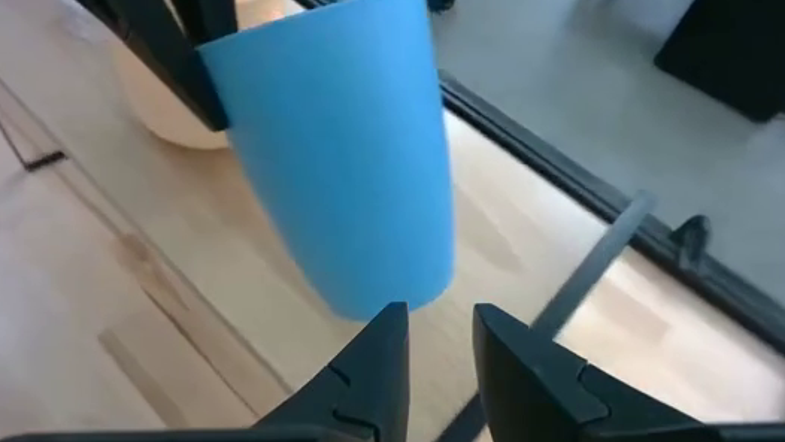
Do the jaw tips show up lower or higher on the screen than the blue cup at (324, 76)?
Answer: lower
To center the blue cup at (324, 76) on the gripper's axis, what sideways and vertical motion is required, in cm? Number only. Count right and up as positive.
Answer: -3.3, 5.1
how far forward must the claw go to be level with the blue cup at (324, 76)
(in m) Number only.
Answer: 0.043
